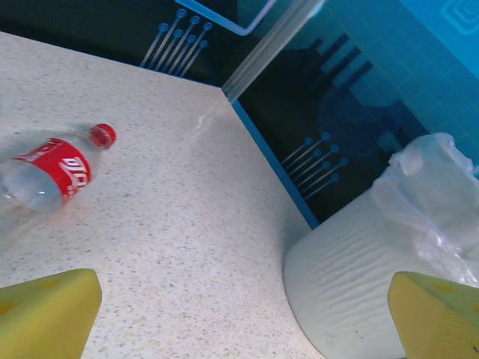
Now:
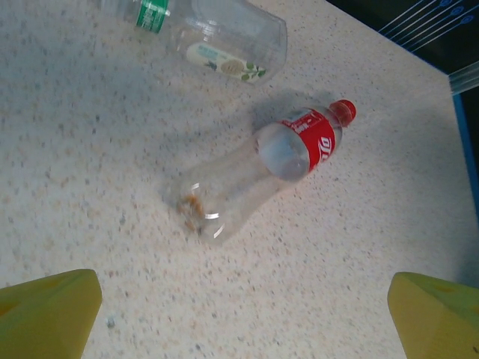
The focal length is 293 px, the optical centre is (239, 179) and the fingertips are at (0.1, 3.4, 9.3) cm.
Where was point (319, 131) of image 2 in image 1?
[59, 154]
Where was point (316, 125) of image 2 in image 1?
[56, 149]
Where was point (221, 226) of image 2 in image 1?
out of view
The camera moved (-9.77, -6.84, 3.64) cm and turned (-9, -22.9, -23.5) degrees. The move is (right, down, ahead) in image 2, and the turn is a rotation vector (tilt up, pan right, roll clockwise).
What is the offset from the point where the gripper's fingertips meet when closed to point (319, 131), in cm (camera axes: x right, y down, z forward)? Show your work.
Match in image 1: (59, 154)
Lens distortion: small
Corrected for the turn = (59, 154) rotated by (9, 22.9, 23.5) degrees = (218, 72)
Disparity in x = 218 - 319 = -101 px
Pixels from centre = 218 - 239 = -21 px
Depth = (focal length · move right - pixels from centre · move ahead) / disparity = (293 · (-9.77) - (-21) · 3.64) / (-101) = (-2862.61 - (-76.44)) / (-101) = -2786.17 / (-101) = 27.6 cm
Right of the camera = (x - centre x) · depth / focal length = (319 - 239) · 27.6 / 293 = 7.5 cm
Down from the camera = (y - centre y) · depth / focal length = (131 - 179) · 27.6 / 293 = -4.5 cm
From the fingertips = (right, down, depth) - fingertips = (7.5, -4.5, 27.6) - (0.1, 3.4, 9.3) = (7.4, -7.9, 18.3) cm
Is that point where the fingertips would close? no
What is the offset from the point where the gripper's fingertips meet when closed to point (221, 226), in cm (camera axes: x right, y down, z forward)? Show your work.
Match in image 1: out of view, so can't triangulate
Depth ≈ 26.3 cm
Right of the camera = (x - centre x) · depth / focal length = (221 - 239) · 26.3 / 293 = -1.6 cm
Down from the camera = (y - centre y) · depth / focal length = (226 - 179) · 26.3 / 293 = 4.2 cm
From the fingertips = (right, down, depth) - fingertips = (-1.6, 4.2, 26.3) - (0.1, 3.4, 9.3) = (-1.7, 0.8, 17.0) cm
Is that point where the fingertips would close? no
